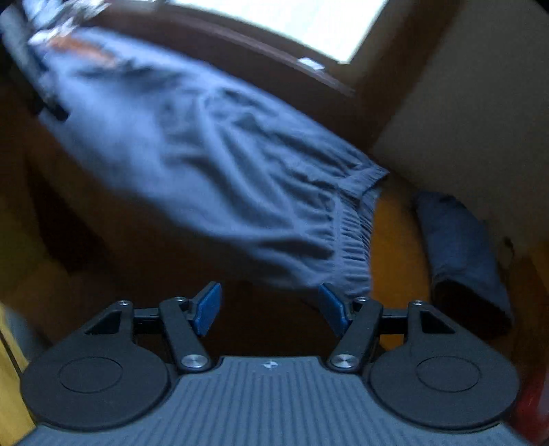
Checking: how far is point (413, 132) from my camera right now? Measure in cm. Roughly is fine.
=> 47 centimetres
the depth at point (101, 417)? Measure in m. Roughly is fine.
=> 0.03 metres
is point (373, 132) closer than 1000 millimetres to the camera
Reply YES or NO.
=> YES
